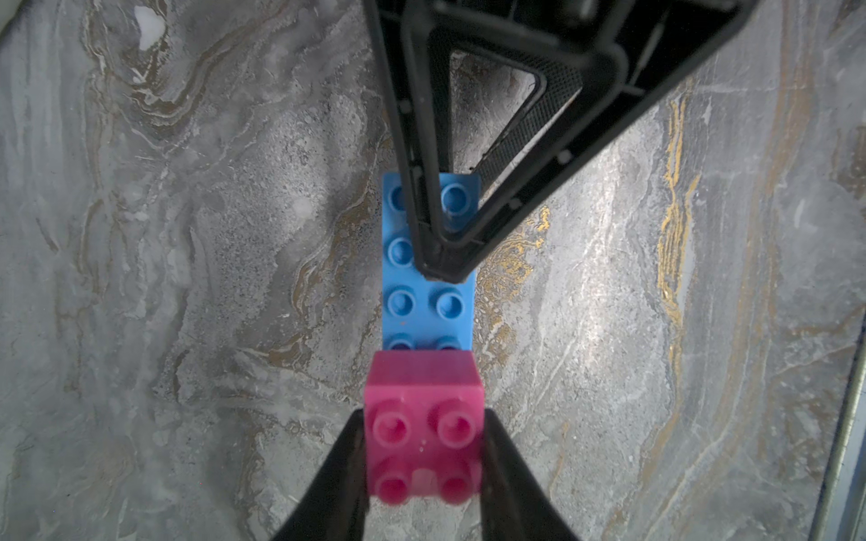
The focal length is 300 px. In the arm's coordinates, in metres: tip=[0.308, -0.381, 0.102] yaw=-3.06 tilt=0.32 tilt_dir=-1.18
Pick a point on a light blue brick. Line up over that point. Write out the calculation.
Light blue brick: pixel (424, 309)
Going straight down, the gripper lands at: (427, 427)
Gap right in the image ≈ -0.001 m
Gap up in the image ≈ 0.033 m
Image right, in the arm's axes = (cos(yaw), sin(yaw)) = (cos(-3.06), sin(-3.06)) = (-0.997, -0.082)
Image up, in the arm's axes = (-sin(yaw), cos(yaw)) = (0.082, -0.997)
Move = gap right · image right + gap up · image up = -0.001 · (-0.997, -0.082) + 0.033 · (0.082, -0.997) = (0.004, -0.033) m
Goal = tip + move = (0.308, -0.381) + (0.004, -0.033) = (0.312, -0.414) m
Distance to move = √(0.004² + (-0.033)²) = 0.033 m
Lined up before moving (within 0.02 m)? 0.033 ≥ 0.02, so no
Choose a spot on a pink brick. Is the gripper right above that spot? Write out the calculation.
Pink brick: pixel (424, 435)
Going straight down, the gripper lands at: (427, 427)
Gap right in the image ≈ 0.001 m
Gap up in the image ≈ 0.009 m (measured parallel to the ground, though from here the point appears below the landing spot)
Image right, in the arm's axes = (cos(yaw), sin(yaw)) = (cos(-3.06), sin(-3.06)) = (-0.997, -0.082)
Image up, in the arm's axes = (-sin(yaw), cos(yaw)) = (0.082, -0.997)
Move = gap right · image right + gap up · image up = 0.001 · (-0.997, -0.082) + 0.009 · (0.082, -0.997) = (0.000, -0.009) m
Goal = tip + move = (0.308, -0.381) + (0.000, -0.009) = (0.308, -0.390) m
Distance to move = √(0.000² + (-0.009)²) = 0.009 m
Lined up (within 0.02 m)? 0.009 < 0.02, so yes
